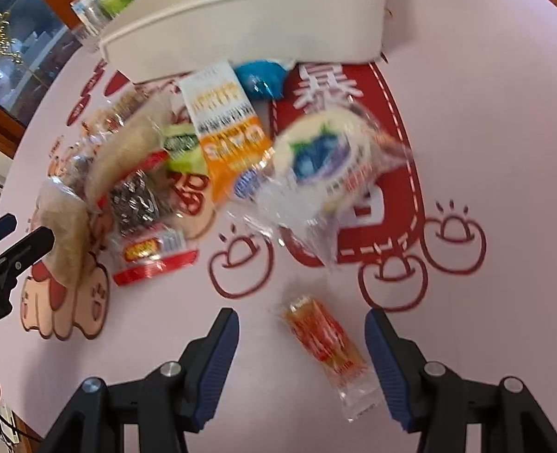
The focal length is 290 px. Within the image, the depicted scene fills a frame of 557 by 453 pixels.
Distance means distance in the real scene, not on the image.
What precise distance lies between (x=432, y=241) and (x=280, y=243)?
0.303 feet

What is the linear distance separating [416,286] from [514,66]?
251mm

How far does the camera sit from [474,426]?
0.335 ft

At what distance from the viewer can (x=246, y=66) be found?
0.209 metres

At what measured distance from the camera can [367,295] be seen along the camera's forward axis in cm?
14.8

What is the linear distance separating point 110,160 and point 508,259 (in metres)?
0.295

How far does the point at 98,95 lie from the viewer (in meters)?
0.338

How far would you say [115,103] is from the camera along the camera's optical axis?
246mm

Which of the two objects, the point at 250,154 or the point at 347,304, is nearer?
the point at 347,304

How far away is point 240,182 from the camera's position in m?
0.157

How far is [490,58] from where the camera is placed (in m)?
0.181

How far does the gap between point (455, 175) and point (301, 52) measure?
159 millimetres

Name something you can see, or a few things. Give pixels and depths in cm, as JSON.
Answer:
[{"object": "bin", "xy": [250, 9], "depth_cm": 17.2}, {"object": "blueberry bun bag", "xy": [324, 158], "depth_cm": 13.8}, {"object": "blue pack", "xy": [261, 79], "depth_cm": 20.2}, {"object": "small orange-red packet", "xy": [328, 338], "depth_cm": 12.7}, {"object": "dark-filled red pack", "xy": [143, 218], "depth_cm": 19.2}]

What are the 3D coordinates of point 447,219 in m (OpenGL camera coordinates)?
(0.101, 0.005, -0.149)

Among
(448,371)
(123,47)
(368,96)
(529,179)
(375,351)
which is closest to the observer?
(448,371)

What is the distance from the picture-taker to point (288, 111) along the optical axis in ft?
0.685

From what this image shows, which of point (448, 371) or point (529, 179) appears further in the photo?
point (529, 179)

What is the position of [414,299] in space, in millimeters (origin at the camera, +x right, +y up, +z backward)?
(75, -40, -140)
